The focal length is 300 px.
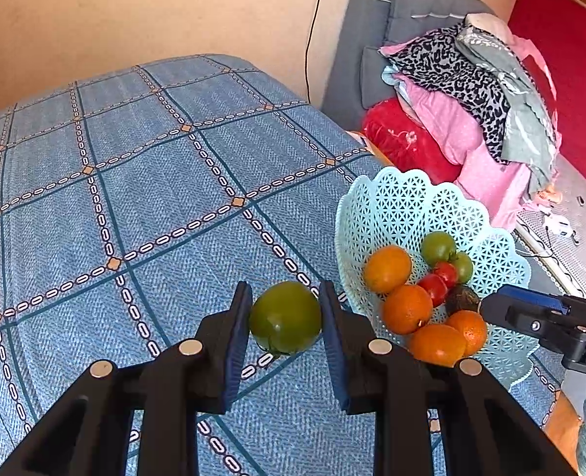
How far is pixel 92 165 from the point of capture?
27.1 cm

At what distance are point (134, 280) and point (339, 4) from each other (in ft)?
5.04

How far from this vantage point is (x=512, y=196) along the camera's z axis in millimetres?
939

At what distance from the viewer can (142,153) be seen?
0.954 feet

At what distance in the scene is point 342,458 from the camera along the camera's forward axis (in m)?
0.17

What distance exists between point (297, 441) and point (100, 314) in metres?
0.17

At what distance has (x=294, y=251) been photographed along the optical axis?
0.836ft

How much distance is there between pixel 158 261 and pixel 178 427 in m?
0.20

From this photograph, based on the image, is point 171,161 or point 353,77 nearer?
point 171,161

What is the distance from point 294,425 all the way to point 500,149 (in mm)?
1180

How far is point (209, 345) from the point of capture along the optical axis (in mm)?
81

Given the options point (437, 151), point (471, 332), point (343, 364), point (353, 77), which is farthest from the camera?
point (353, 77)

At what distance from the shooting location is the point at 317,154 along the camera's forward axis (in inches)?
13.70

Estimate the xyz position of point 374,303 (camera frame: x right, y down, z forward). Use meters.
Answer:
(0.064, 0.052, 0.228)

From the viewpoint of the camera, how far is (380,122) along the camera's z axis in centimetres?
134.4

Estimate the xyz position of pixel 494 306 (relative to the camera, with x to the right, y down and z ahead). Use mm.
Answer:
(119, 43, 147)

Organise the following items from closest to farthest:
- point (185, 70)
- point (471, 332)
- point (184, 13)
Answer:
point (471, 332), point (185, 70), point (184, 13)

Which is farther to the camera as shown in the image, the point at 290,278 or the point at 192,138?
the point at 192,138

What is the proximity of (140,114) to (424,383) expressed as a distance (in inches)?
16.03

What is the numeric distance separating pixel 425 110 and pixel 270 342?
137.3 centimetres

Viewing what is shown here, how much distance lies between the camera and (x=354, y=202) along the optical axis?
0.24m

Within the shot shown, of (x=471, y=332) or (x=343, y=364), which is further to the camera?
(x=471, y=332)

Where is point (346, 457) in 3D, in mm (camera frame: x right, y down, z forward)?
(38, 152, 165)
